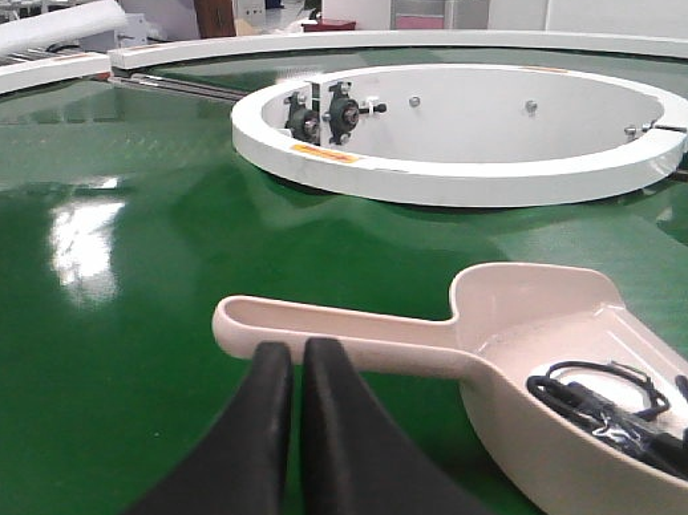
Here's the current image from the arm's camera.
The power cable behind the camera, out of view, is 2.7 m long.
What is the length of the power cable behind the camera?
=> The power cable behind the camera is 2.7 m long.
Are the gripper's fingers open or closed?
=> The fingers look nearly closed, with only a narrow gap between their tips.
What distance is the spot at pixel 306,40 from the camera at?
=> It's about 1634 mm away.
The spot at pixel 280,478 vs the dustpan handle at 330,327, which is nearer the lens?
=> The spot at pixel 280,478 is the nearer one.
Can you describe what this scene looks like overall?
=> A pale pink-beige scoop or pan with a long handle rests on a shiny green surface, holding a dark item with a looped black cable. Behind it, a curved white rim surrounds an opening with black mechanical parts inside. Two dark, blurry gripper fingers reach in from the bottom edge.
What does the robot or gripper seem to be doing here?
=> Probably reaching for the pinkish pan's handle
